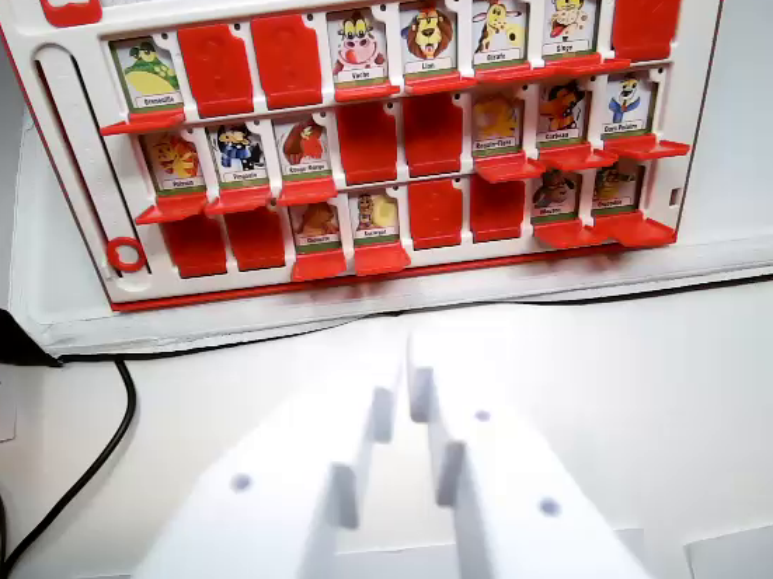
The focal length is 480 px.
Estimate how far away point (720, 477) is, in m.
0.249
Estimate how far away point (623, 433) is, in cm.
25.7
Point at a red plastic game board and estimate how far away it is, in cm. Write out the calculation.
Pixel: (364, 133)
Edges: (46, 144), (689, 144)
Span in pixels = 689 - 46 = 643 px
Actual span ~ 29.6 cm
Depth = focal length * actual span / span in pixels = 480 * 29.6 / 643 = 22.1 cm
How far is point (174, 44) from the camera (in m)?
0.212
